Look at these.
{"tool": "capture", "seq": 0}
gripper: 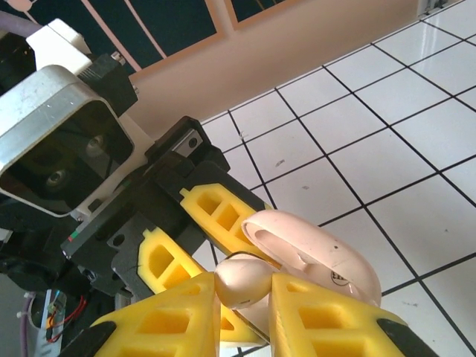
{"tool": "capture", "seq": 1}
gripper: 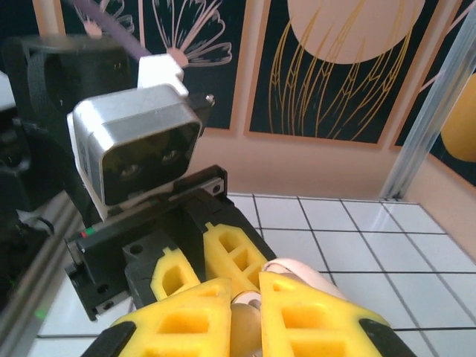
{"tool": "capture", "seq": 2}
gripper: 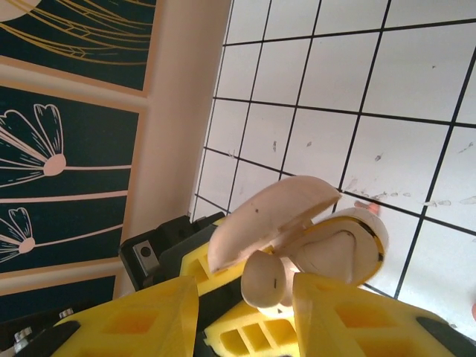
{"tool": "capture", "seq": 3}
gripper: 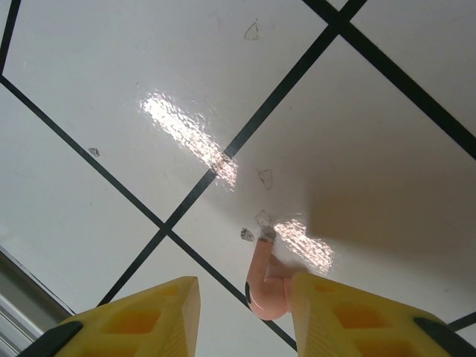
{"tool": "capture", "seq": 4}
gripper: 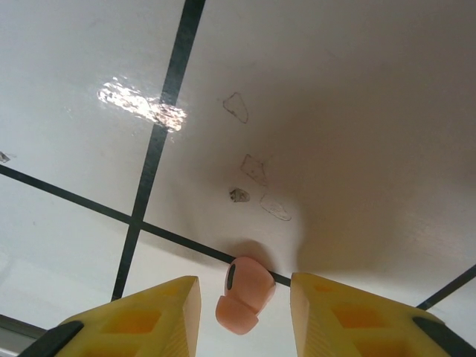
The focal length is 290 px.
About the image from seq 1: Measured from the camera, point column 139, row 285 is 12.2 cm away.
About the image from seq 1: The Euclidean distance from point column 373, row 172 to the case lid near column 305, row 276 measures 69.1 cm.
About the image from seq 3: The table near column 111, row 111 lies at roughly 11.5 cm from the camera.
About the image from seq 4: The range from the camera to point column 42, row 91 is 7.5 cm.
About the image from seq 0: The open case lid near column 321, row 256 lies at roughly 9.2 cm from the camera.
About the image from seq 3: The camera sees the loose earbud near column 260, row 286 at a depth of 11.1 cm.
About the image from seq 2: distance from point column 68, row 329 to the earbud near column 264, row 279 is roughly 5.4 cm
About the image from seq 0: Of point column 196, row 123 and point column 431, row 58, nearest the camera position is point column 196, row 123.
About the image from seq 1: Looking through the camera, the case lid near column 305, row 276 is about 11.6 cm away.
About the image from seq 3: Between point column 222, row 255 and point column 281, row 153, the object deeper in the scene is point column 222, row 255.
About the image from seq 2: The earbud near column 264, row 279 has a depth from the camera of 9.3 cm.
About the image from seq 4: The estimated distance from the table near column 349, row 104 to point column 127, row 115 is 5.4 cm.
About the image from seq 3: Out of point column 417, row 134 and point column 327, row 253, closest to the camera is point column 417, row 134.
